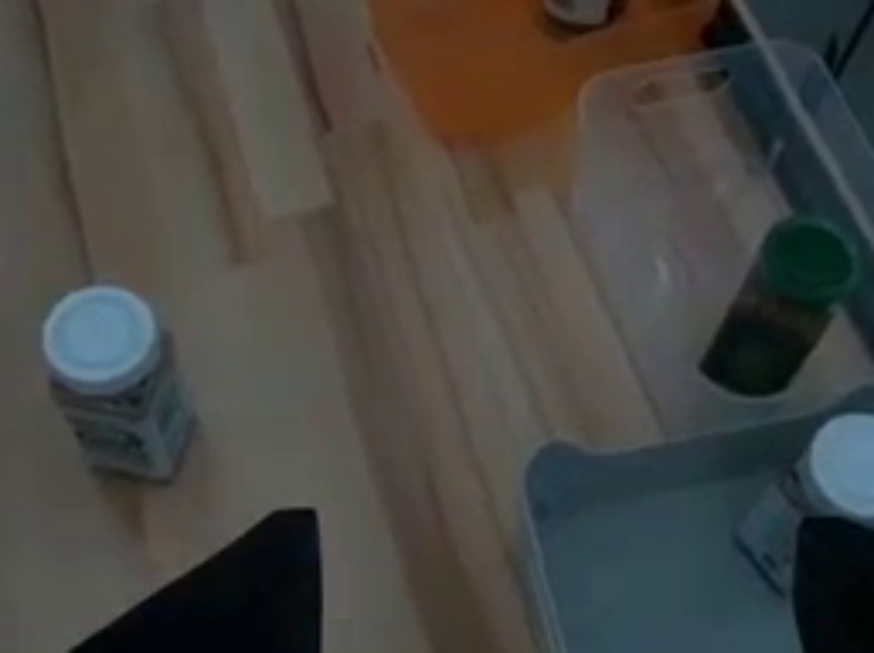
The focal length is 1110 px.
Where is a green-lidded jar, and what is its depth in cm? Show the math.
Pixel: (797, 280)
Edges: (741, 288), (820, 329)
Size in pixels = √((820 − 741)² + (329 − 288)²) = 89 px
True size ≈ 3.9 cm
Distance = focal length × true size ÷ size in pixels = 1110 × 3.9 ÷ 89 = 48.6 cm
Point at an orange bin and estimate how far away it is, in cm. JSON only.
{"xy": [488, 69], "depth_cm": 66.0}
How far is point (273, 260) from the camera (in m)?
0.596
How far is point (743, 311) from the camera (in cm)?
51.9
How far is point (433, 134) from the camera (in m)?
0.646
